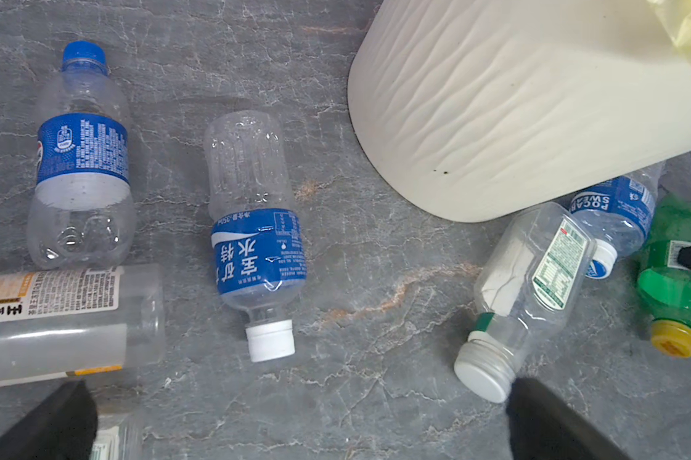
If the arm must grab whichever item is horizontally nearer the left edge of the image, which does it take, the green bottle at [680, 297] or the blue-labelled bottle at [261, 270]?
the blue-labelled bottle
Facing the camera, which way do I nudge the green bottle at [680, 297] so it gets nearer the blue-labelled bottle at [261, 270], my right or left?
right
